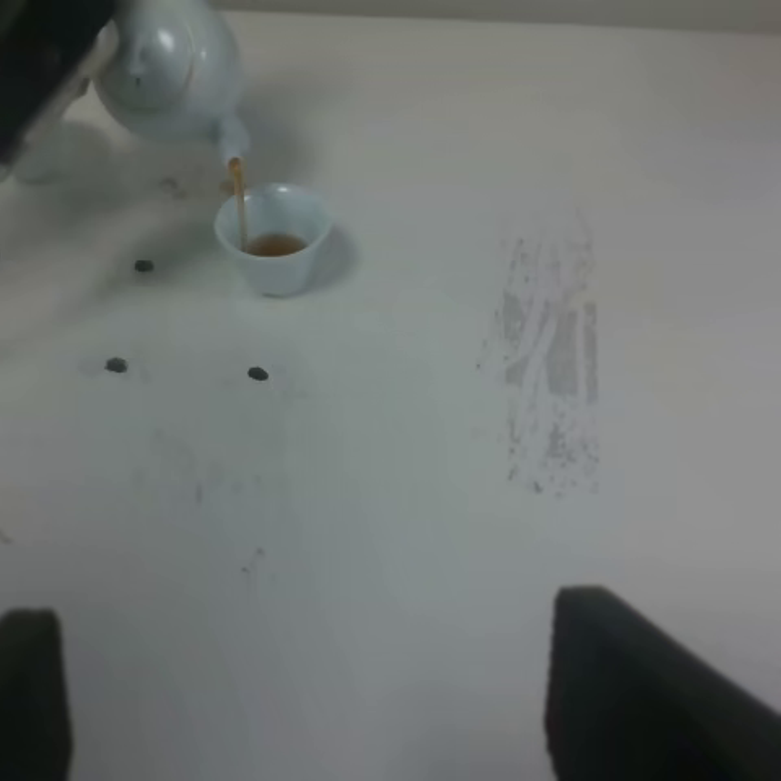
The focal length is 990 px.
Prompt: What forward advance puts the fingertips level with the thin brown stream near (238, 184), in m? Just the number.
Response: 0.432

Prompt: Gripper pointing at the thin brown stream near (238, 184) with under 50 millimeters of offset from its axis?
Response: Yes

